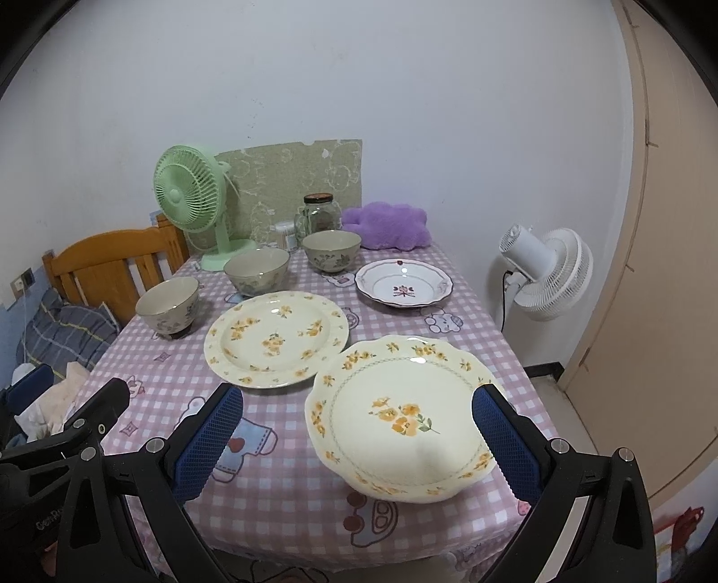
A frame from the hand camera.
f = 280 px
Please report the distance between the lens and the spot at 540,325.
It's roughly 1028 mm from the lens.
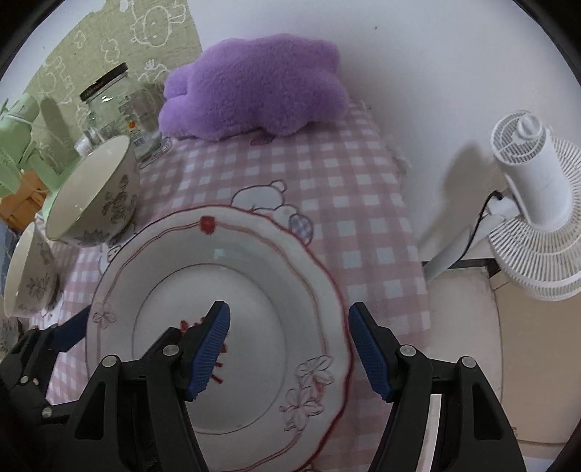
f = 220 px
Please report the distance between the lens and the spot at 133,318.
It's roughly 131 mm from the lens.
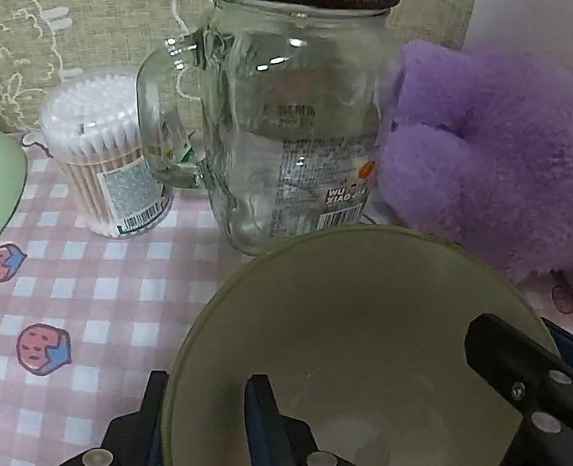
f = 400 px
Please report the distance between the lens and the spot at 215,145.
It's roughly 165 mm from the lens.
